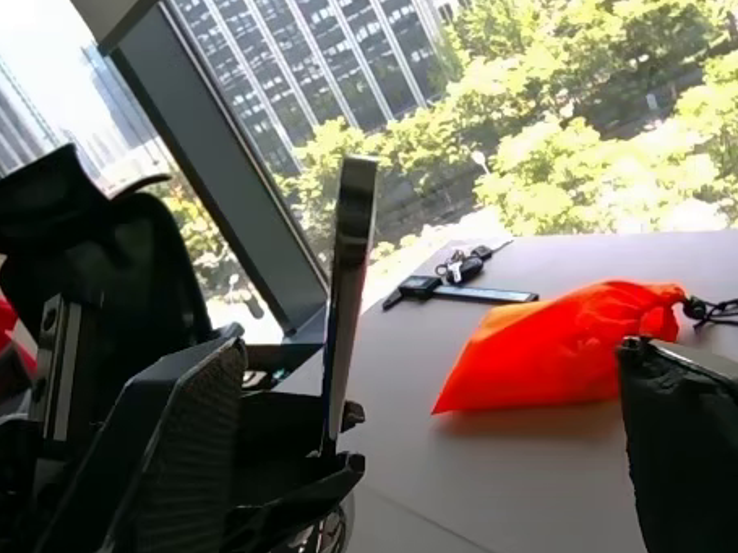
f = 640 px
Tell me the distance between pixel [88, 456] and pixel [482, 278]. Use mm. 722 mm
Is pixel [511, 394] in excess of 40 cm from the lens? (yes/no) yes
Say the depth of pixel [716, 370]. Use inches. 3.1 in
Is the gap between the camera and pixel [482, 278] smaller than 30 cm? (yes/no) no
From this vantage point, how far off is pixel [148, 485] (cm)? 6.3 cm
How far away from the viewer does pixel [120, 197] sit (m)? 1.068 m
